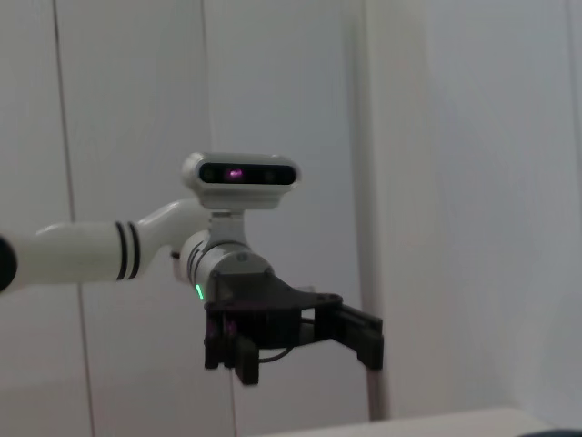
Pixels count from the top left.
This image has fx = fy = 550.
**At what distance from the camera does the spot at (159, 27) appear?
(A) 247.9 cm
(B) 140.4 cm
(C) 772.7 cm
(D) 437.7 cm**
(B) 140.4 cm

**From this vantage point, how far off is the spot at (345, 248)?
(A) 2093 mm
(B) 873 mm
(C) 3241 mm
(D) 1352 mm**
(D) 1352 mm

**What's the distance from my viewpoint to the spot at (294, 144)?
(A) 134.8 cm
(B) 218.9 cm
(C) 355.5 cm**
(A) 134.8 cm

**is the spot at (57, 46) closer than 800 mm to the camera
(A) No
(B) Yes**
(A) No

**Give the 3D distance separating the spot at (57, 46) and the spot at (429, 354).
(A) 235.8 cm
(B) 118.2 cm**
(B) 118.2 cm

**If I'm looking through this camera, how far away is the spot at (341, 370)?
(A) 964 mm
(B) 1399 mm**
(B) 1399 mm

